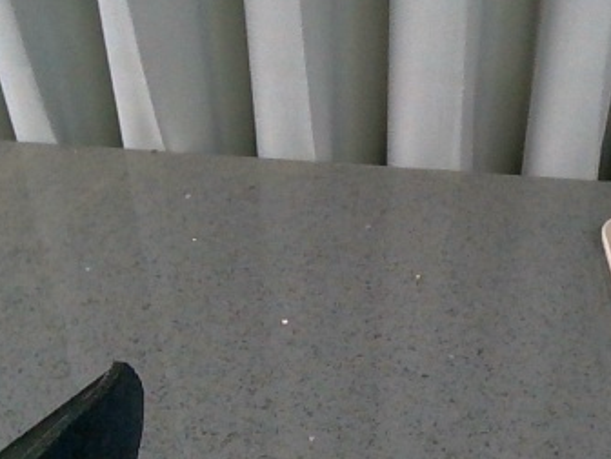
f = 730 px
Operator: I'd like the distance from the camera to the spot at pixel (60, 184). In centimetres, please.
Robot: Approximately 70.3 cm
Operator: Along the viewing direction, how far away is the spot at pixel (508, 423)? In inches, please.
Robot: Approximately 16.2 in
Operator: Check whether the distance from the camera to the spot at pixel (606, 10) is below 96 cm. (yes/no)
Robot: Yes
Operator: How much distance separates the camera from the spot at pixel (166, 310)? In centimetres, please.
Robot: Approximately 52.4 cm
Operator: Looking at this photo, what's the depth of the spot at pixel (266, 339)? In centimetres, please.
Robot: Approximately 49.0 cm
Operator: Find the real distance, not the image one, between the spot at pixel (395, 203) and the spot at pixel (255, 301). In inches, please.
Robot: Approximately 7.4 in
